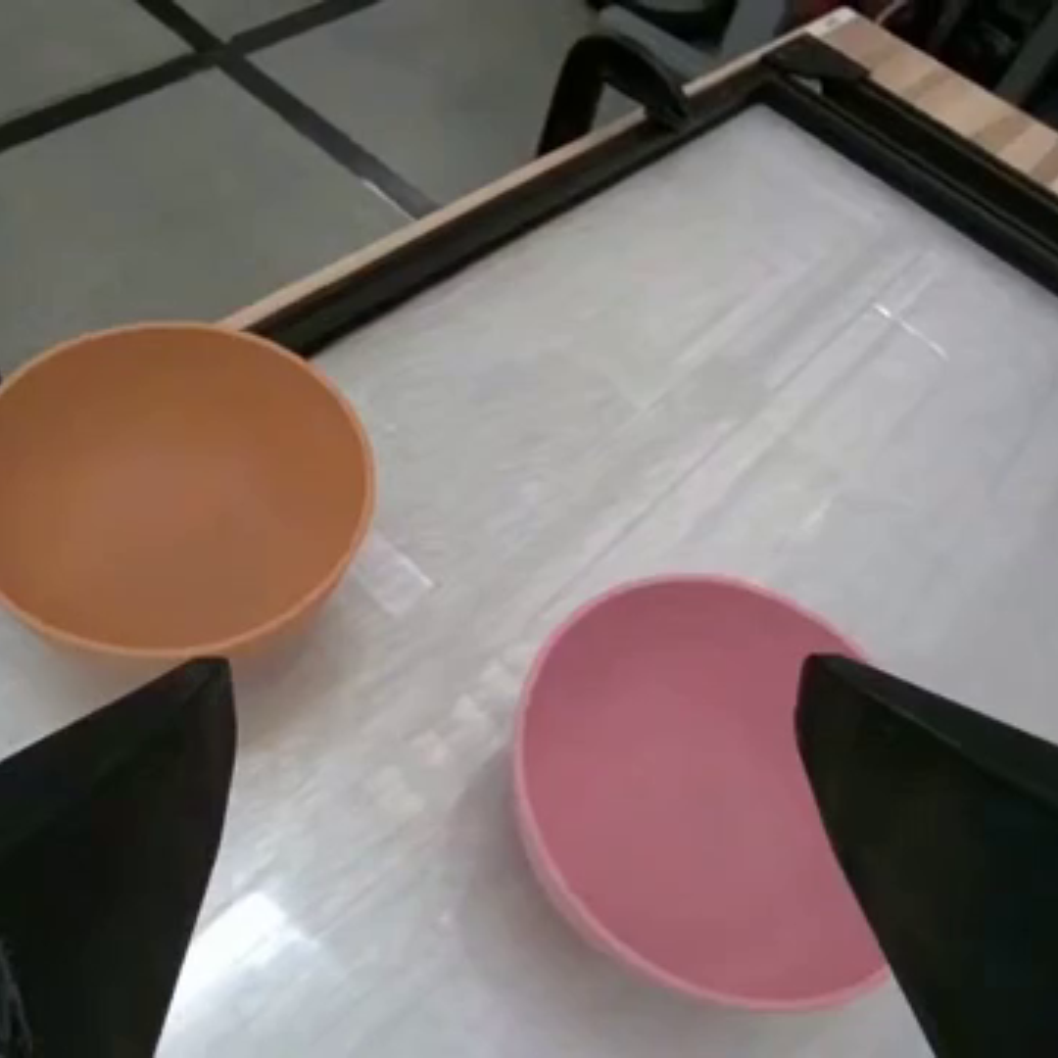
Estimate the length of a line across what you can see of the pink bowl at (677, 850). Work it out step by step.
Physical size ~ 14.3 cm
Edges: (673, 576), (712, 1000)
Apparent size = sqrt((712 - 673)**2 + (1000 - 576)**2) = 426 px
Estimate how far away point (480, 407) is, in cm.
48.5
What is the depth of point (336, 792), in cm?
36.5
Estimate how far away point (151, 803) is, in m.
0.082
